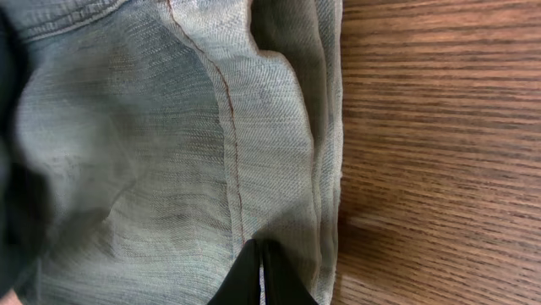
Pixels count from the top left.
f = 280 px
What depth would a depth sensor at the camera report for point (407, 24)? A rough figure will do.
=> Approximately 70 millimeters.
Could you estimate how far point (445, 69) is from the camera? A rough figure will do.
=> Approximately 68 millimeters.
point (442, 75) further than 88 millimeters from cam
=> No.
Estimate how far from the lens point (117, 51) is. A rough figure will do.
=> Approximately 113 millimeters.
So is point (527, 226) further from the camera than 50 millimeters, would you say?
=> Yes.
